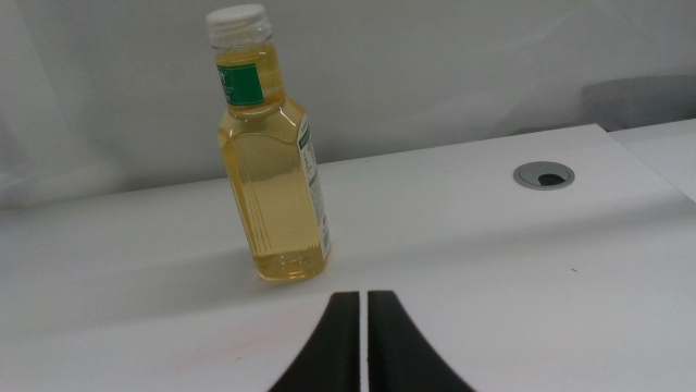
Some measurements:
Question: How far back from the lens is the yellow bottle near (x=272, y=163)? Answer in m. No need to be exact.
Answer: 0.33

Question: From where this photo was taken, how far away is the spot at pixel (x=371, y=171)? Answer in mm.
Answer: 543

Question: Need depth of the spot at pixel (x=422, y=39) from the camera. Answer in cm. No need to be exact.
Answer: 54

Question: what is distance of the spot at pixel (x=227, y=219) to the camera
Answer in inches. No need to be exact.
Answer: 19

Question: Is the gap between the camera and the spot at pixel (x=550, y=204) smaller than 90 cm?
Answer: yes

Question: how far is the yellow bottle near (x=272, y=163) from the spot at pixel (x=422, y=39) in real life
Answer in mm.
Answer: 288

